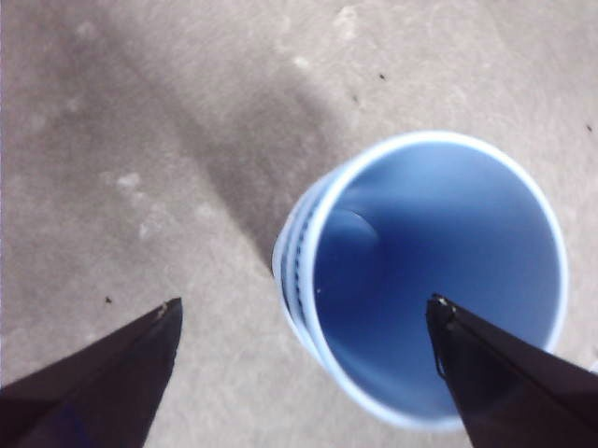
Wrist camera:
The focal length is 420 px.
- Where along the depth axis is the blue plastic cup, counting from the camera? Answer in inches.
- 10.0 inches.
